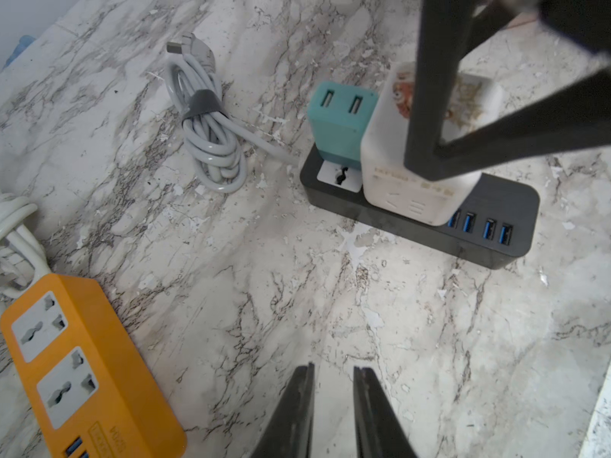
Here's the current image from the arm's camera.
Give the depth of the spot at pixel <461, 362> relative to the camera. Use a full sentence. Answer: From where the picture was taken, the spot at pixel <461, 362> is about 156 mm away.
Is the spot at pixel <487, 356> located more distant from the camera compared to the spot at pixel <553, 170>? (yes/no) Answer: no
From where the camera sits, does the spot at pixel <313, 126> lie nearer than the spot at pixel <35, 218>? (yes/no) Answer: yes
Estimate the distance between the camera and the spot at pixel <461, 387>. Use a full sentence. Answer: The photo places the spot at pixel <461, 387> at a depth of 152 mm.
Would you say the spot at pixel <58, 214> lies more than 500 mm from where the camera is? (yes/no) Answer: no
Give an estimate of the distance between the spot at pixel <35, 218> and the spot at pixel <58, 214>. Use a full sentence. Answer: As the crow flies, the spot at pixel <35, 218> to the spot at pixel <58, 214> is 26 mm.
